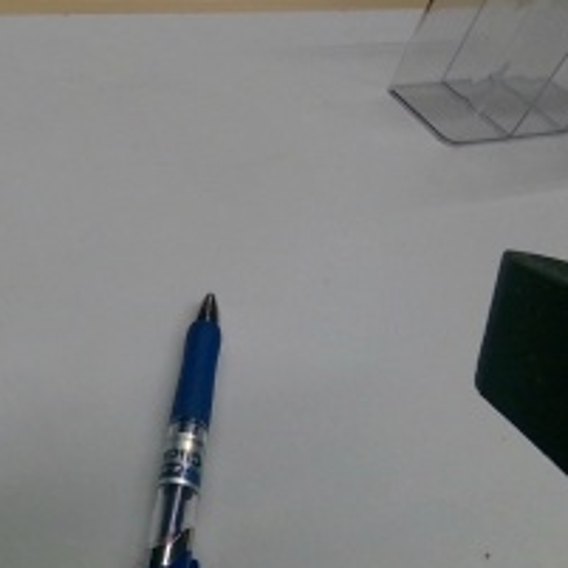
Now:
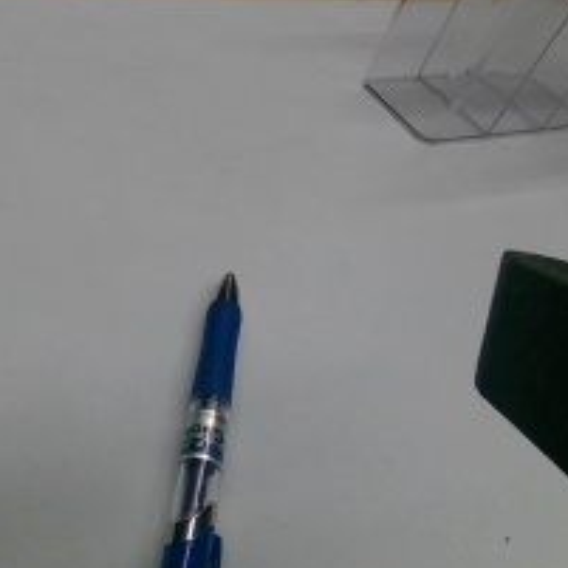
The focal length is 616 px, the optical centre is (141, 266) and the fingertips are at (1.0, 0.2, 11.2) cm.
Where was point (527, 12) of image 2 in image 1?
[548, 18]
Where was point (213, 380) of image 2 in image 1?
[192, 402]
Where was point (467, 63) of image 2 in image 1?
[490, 68]
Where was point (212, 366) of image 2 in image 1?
[192, 389]
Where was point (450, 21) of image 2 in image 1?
[474, 27]
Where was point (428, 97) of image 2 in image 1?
[452, 102]
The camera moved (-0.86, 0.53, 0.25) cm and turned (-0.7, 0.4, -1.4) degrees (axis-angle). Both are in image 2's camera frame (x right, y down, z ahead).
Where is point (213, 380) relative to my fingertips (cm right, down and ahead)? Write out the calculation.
In image 1: (192, 402)
Lens distortion: small
Without the rotation = (192, 402) rotated by (0.7, -0.4, 1.4) degrees = (184, 395)
Disparity in x = 184 - 213 = -29 px
Pixels from centre = 184 - 141 = 43 px
Depth = (focal length * move right - pixels from centre * move ahead) / disparity = (616 * (-0.86) - 43 * 0.25) / (-29) = (-529.76 - 10.75) / (-29) = -540.51 / (-29) = 18.6 cm
Right of the camera = (x - centre x) * depth / focal length = (213 - 141) * 18.6 / 616 = 2.2 cm
Down from the camera = (y - centre y) * depth / focal length = (380 - 266) * 18.6 / 616 = 3.4 cm
From the fingertips = (right, down, depth) - fingertips = (2.2, 3.4, 18.6) - (1.0, 0.2, 11.2) = (1.2, 3.2, 7.4) cm
Between the fingers? no
